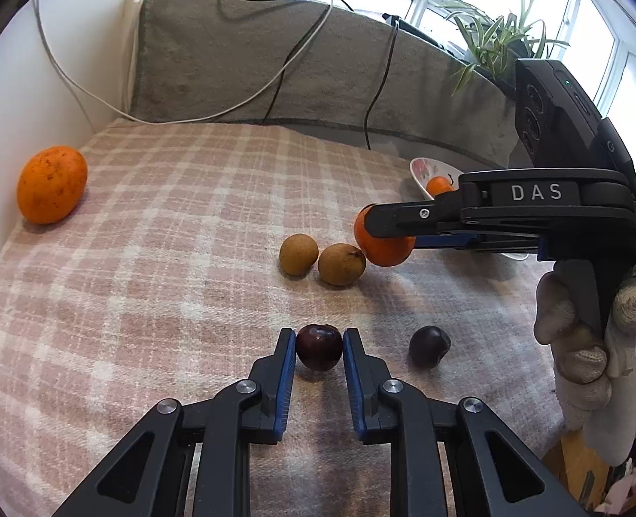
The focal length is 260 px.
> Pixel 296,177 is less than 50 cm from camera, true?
yes
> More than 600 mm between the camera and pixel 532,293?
no
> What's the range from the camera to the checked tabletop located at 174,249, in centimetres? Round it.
15
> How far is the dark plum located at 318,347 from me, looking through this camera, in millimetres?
111
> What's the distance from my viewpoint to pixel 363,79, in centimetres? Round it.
30
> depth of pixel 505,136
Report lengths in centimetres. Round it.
35
